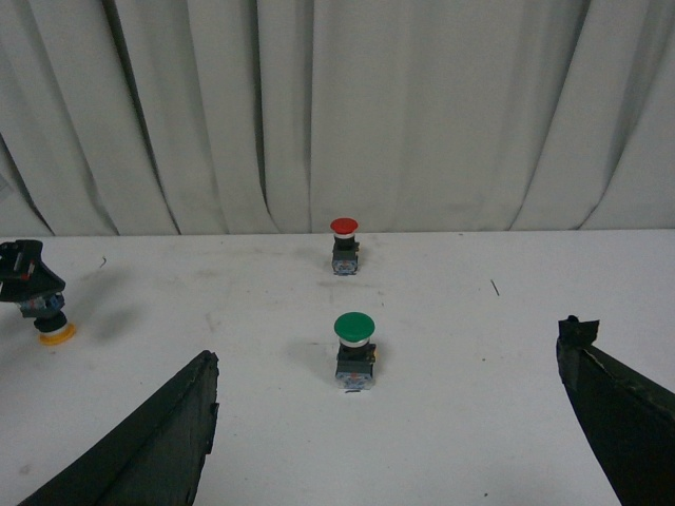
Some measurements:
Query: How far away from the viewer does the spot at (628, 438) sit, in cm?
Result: About 8.1 cm from the camera.
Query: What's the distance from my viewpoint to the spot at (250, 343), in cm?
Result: Around 49.0 cm.
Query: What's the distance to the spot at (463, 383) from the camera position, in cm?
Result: It's 42.9 cm away.
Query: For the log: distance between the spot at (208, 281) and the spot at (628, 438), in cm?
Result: That's roughly 57.3 cm.
